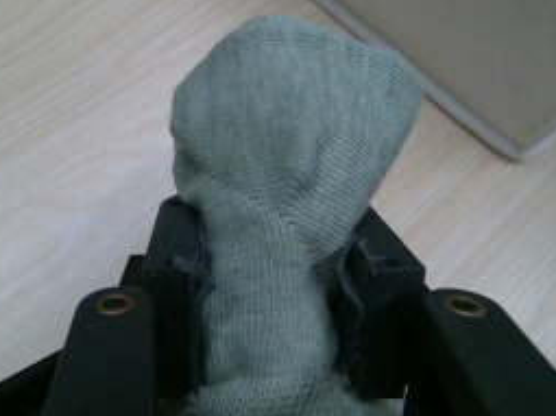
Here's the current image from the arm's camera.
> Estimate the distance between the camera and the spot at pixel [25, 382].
2.5 inches
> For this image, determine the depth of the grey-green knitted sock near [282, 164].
3.6 inches
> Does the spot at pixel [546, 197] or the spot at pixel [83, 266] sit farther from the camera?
the spot at pixel [546, 197]
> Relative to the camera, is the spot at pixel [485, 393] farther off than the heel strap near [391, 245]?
no heel strap in view
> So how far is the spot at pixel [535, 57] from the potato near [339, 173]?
potato not found
